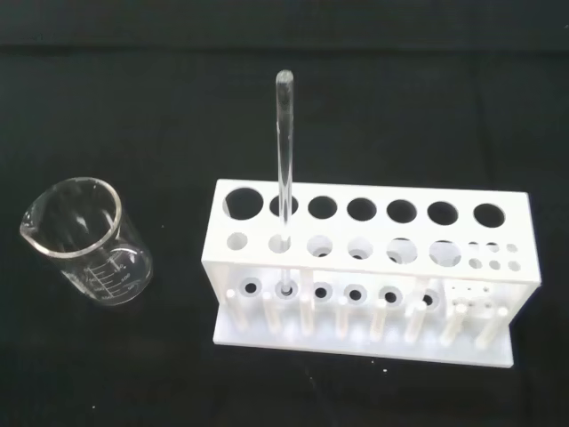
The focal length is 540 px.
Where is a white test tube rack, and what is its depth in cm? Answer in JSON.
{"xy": [402, 295], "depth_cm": 44.4}
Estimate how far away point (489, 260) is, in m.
0.363
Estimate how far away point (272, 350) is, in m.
0.431
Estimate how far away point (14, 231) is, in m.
0.505
